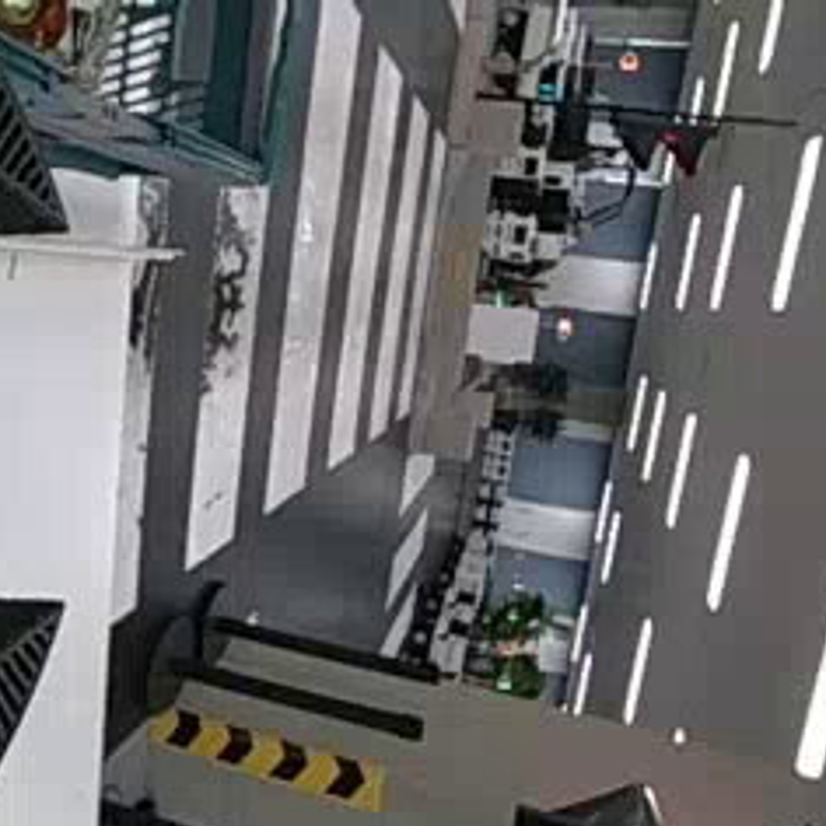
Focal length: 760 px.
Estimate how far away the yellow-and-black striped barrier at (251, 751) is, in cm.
251.6
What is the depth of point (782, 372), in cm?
539.6
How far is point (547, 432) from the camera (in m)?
13.29
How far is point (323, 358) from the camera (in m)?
3.76
